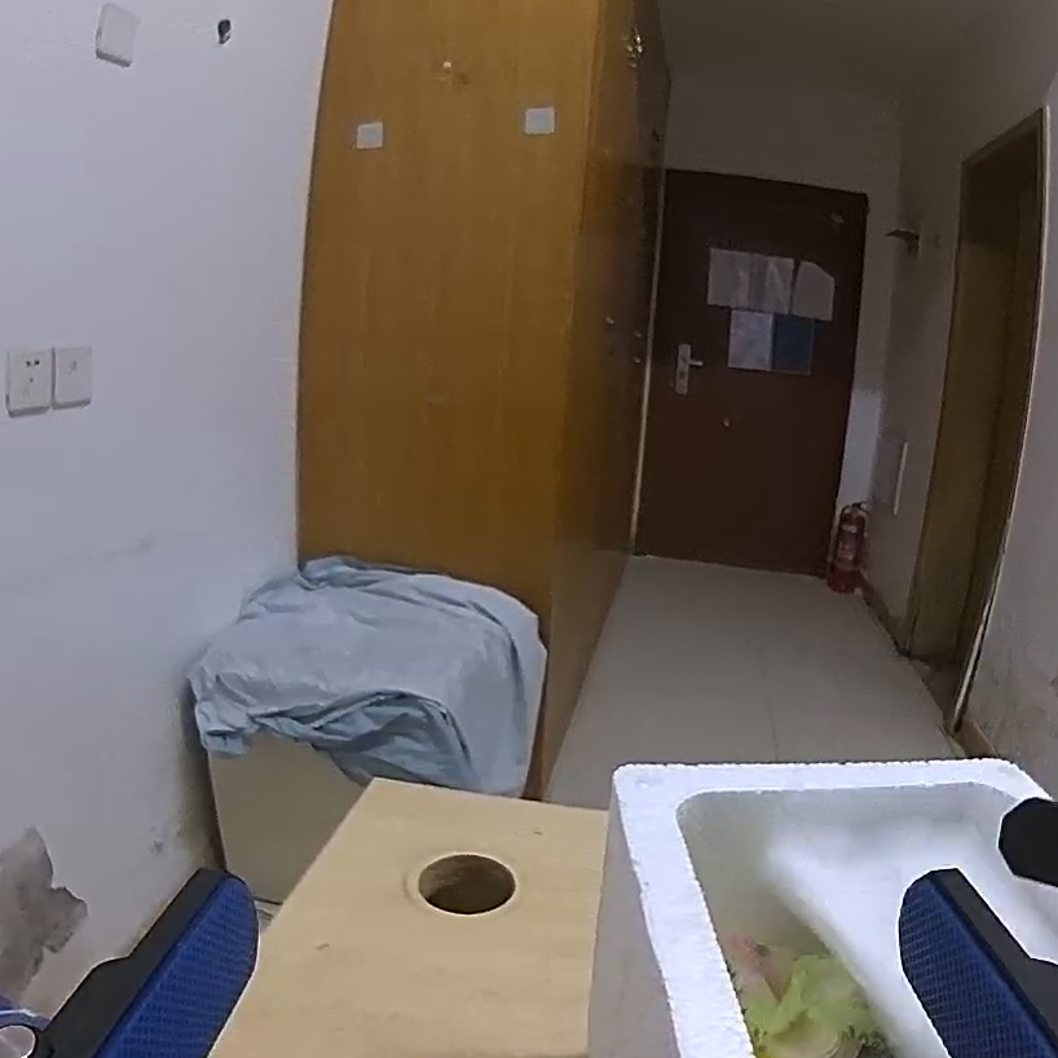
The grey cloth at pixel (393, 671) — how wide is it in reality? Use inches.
25.9 inches wide.
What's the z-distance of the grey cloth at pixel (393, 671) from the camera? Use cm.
That's 132.5 centimeters.
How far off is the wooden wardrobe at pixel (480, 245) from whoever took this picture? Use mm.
1433 millimeters, roughly.
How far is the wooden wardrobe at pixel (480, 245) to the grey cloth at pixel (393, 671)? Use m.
My estimate is 0.855 meters.
